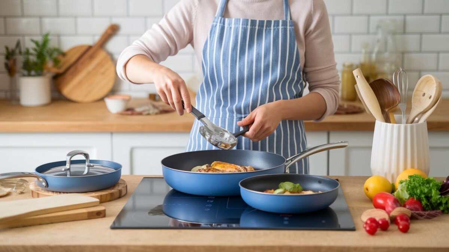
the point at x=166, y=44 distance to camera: 2.27 m.
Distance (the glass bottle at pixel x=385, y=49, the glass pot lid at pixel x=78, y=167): 1.78 m.
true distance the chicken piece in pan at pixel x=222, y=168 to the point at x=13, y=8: 1.83 m.
